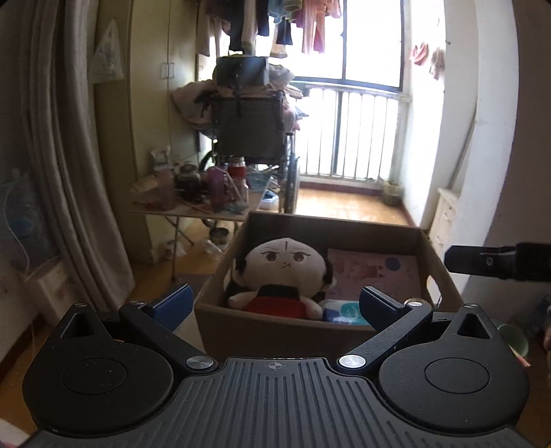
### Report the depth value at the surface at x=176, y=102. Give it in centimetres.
The surface at x=176, y=102 sits about 124.4 cm away.

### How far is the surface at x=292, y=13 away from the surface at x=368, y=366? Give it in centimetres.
Estimated: 183.2 cm.

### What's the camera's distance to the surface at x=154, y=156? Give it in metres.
Looks like 1.116 m.

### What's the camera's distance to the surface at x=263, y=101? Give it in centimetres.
Looks like 120.8 cm.

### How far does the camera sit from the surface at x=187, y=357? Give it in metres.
Approximately 0.064 m.

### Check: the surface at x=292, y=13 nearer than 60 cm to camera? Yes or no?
no

